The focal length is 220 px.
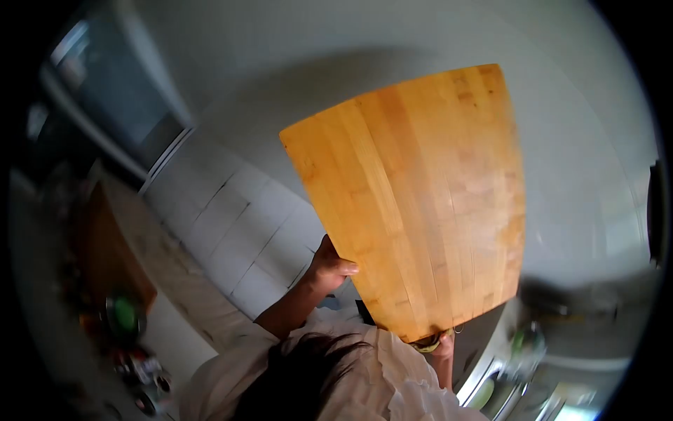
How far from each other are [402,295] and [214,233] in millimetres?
1429

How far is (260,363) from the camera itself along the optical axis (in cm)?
18.8

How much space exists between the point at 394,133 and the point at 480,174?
0.127m

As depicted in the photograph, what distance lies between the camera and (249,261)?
1373 mm

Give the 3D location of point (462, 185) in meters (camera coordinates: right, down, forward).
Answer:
(0.159, -0.037, 0.233)

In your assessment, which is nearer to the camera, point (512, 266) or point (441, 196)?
point (441, 196)

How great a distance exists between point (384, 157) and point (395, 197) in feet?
0.161

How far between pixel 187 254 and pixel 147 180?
902 mm

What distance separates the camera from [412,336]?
13.90 inches

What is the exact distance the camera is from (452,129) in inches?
8.24

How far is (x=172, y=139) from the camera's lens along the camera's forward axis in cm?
142.7

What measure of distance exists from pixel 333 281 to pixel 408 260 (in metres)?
0.114

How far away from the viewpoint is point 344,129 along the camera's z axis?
22.1 cm

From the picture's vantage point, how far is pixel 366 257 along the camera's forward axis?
11.13 inches

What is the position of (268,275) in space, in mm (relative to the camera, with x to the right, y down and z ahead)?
(-462, 419, 1396)

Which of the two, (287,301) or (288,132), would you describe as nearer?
(288,132)

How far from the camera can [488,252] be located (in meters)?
0.272

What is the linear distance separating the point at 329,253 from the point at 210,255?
134.3cm

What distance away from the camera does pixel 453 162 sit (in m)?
0.224

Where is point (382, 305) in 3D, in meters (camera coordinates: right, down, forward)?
(0.077, 0.147, 0.321)
